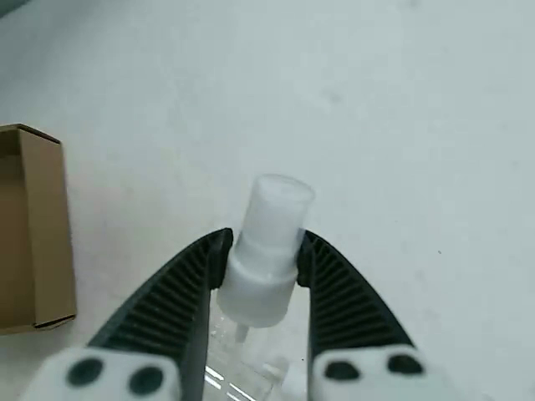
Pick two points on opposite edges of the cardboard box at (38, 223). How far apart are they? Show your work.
Real span ≈ 15.6 cm
Opposite edges: (38, 131), (38, 328)
Span in the image = 328 − 131 = 197 px
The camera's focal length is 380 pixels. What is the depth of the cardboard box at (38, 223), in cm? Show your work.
Distance = focal length × real span / span in the image = 380 × 15.6 / 197 = 30.1 cm
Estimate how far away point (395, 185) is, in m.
0.308
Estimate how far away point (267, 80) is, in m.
0.327
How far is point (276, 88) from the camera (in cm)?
32.6
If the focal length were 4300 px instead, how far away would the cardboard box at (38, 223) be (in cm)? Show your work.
Distance = focal length × real span / span in the image = 4300 × 15.6 / 197 = 340.5 cm
